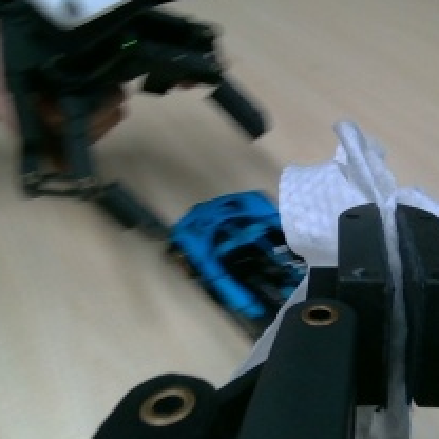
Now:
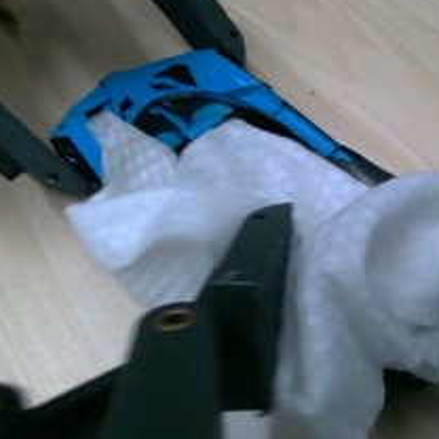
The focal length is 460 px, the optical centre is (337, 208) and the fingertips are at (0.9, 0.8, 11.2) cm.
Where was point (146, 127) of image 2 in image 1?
[219, 237]
